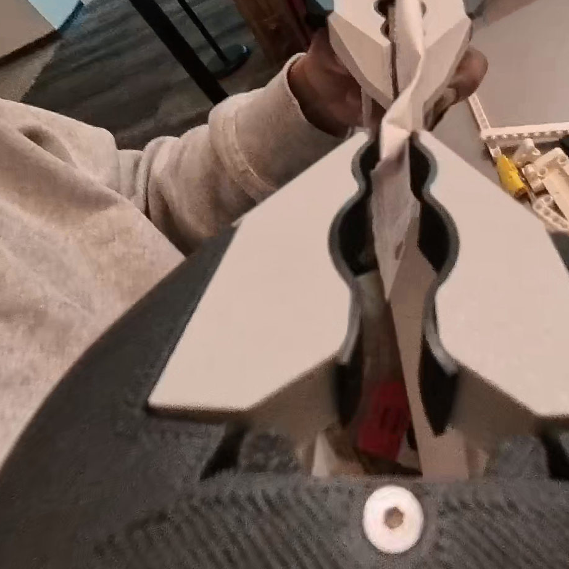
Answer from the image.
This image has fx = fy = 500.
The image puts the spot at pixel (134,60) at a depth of 116.0 inches.
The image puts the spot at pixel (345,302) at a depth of 3.2 inches.
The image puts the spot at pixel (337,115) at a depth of 12.3 inches.
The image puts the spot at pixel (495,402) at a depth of 2.6 inches.
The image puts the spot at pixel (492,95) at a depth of 14.9 inches.
